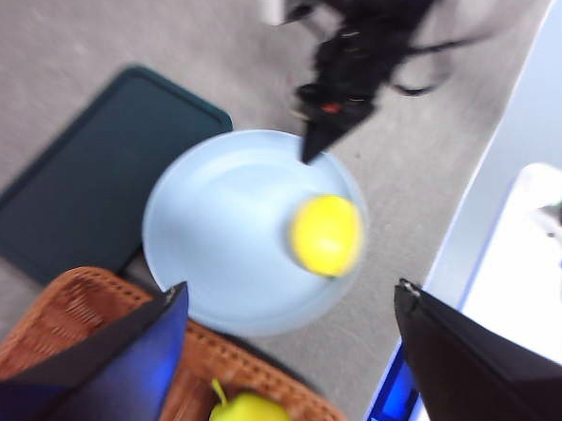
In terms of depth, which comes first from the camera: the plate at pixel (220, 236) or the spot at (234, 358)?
spot at (234, 358)

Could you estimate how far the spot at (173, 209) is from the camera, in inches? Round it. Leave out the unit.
18

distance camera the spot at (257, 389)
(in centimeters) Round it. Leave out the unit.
37

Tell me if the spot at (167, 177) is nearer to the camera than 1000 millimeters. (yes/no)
yes

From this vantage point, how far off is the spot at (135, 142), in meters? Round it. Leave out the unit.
0.51

